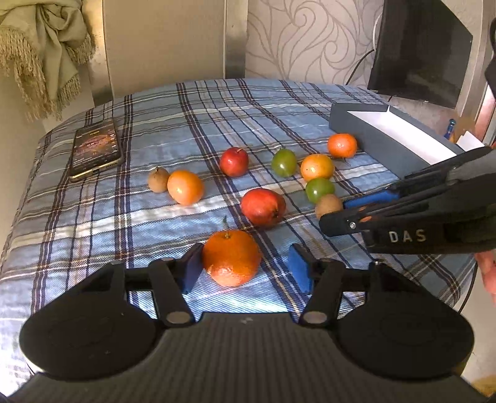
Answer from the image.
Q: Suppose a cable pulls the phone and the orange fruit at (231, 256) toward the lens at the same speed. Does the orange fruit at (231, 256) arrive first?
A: yes
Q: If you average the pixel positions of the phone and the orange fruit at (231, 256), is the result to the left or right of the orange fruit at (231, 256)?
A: left
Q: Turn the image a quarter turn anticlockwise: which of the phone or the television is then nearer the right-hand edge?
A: the phone
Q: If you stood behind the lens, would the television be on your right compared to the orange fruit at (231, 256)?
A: yes
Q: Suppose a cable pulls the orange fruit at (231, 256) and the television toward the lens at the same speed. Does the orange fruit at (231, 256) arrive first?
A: yes
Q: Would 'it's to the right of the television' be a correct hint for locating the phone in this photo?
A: no
